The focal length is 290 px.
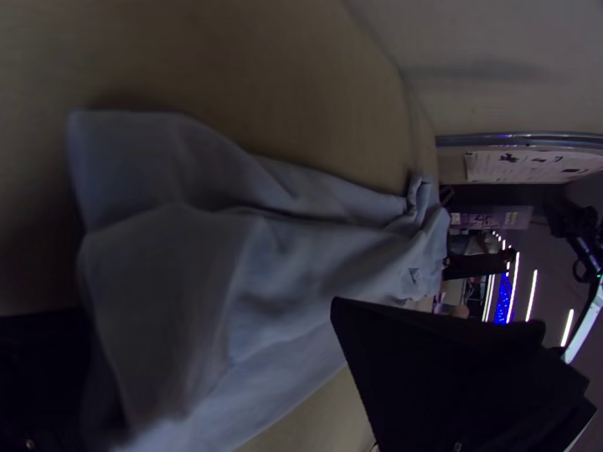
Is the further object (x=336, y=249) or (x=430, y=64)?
(x=430, y=64)

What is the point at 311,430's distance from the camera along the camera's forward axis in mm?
230

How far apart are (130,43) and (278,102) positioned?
0.322 feet

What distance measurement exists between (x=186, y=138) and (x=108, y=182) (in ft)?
0.11

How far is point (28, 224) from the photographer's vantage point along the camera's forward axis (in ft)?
0.20

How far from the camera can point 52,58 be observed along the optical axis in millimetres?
58

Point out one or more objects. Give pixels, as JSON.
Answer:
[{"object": "shirt", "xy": [188, 275]}]

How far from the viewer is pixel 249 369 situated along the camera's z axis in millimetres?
147

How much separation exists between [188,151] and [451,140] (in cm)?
104.0

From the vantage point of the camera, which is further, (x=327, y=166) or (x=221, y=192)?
(x=327, y=166)

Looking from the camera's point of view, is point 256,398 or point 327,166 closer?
point 256,398

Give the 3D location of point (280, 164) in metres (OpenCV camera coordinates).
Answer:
(-0.011, -0.033, 0.155)

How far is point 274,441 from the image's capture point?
17.9 cm

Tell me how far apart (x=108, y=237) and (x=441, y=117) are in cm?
86.2

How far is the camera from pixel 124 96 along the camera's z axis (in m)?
0.09

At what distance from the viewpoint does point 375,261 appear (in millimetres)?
222

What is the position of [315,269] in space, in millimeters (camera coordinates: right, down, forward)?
(8, 24, 161)

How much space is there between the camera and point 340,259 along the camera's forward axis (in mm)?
184
